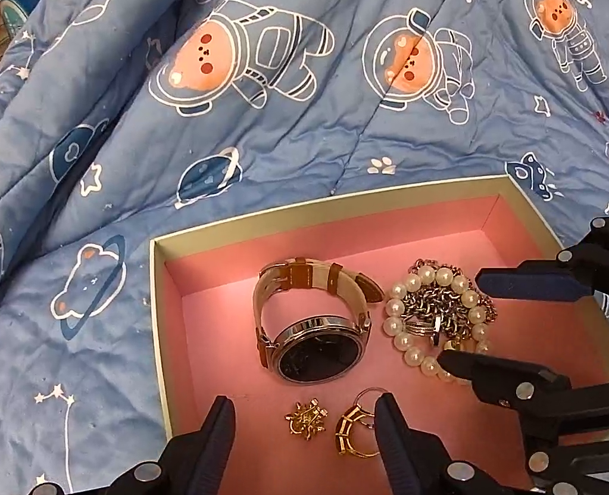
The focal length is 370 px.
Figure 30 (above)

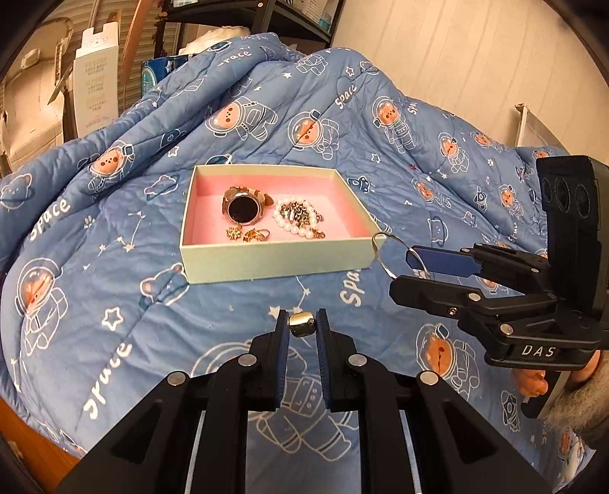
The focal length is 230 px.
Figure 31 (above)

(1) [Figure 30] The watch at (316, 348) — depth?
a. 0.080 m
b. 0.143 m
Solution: b. 0.143 m
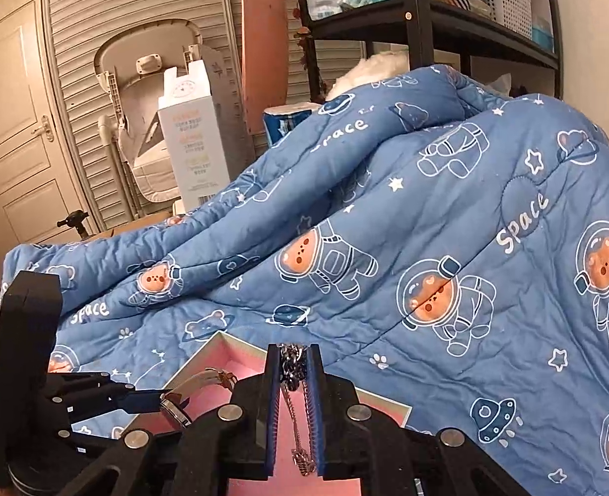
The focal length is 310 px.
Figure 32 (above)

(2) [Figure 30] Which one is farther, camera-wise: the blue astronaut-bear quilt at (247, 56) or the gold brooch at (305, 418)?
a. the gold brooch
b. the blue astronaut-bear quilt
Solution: b. the blue astronaut-bear quilt
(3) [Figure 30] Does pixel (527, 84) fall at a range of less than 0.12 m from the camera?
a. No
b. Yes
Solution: a. No
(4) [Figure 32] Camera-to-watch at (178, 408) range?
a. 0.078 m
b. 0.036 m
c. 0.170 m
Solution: c. 0.170 m
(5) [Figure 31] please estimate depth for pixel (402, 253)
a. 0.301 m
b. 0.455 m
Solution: a. 0.301 m
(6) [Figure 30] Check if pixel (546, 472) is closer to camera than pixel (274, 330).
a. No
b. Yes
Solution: b. Yes
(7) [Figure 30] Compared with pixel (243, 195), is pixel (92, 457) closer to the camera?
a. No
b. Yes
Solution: b. Yes
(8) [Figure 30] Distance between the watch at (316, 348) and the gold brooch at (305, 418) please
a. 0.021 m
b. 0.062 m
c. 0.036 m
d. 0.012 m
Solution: c. 0.036 m
